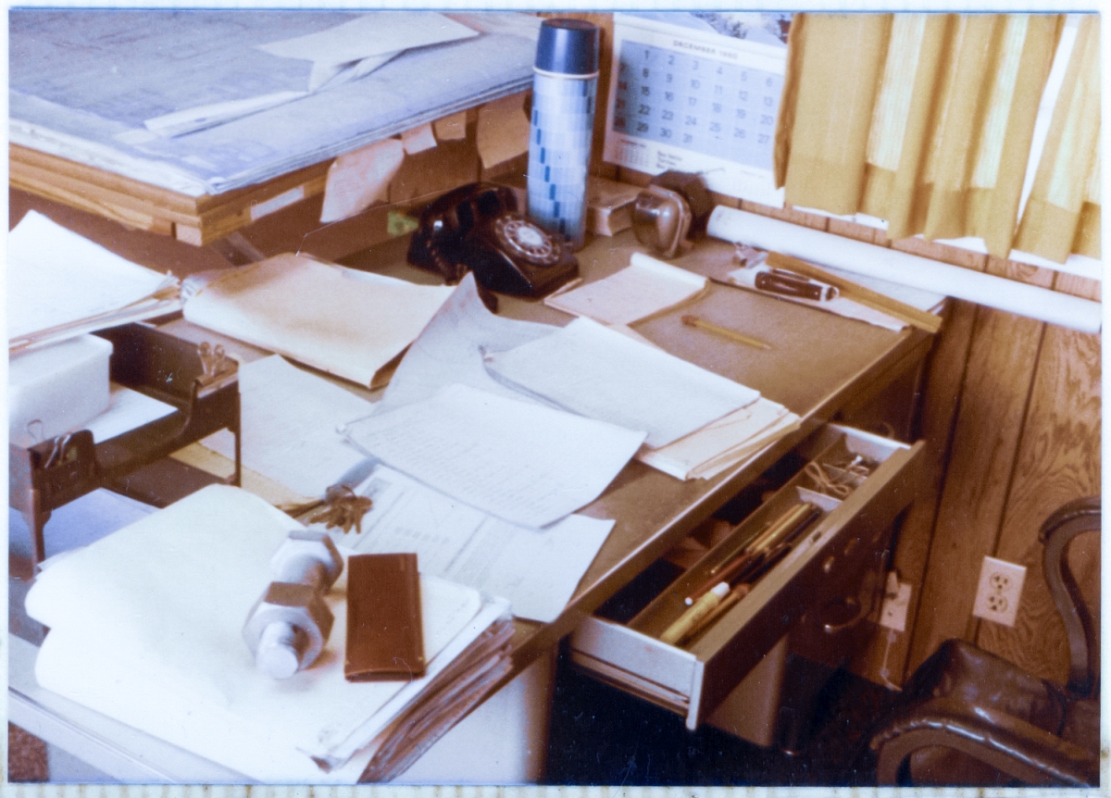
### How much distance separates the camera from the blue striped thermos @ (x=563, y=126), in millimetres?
Approximately 2433 mm.

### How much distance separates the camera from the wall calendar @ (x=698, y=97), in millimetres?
Approximately 2593 mm.

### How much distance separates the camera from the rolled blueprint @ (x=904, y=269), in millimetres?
Approximately 2441 mm.

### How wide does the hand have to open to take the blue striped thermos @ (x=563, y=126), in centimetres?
Approximately 9.0 cm.

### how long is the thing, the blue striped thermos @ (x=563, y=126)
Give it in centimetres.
Approximately 34.1 cm.

